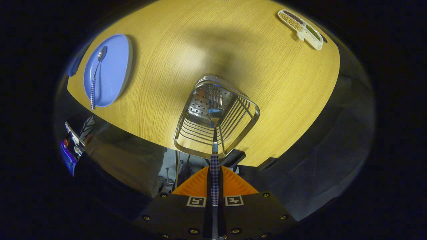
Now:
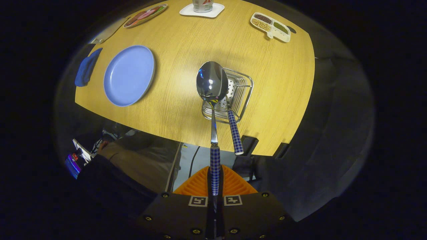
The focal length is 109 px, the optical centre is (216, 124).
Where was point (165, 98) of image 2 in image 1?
[141, 98]
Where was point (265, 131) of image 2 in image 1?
[256, 146]
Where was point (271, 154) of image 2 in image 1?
[256, 165]
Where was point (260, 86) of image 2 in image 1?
[266, 98]
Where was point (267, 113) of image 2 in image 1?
[264, 130]
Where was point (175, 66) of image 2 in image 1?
[155, 58]
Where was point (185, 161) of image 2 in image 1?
hidden
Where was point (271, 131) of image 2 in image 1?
[262, 147]
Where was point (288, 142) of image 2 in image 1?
[277, 157]
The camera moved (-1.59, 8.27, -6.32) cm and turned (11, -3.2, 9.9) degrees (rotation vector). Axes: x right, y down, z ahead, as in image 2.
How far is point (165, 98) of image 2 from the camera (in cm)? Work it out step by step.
Match in image 1: (141, 98)
Lens distortion: too large to triangulate
Depth by eye: about 26.7 cm
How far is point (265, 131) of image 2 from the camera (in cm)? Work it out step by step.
Match in image 1: (256, 146)
Lens distortion: too large to triangulate
Depth by eye: about 34.5 cm
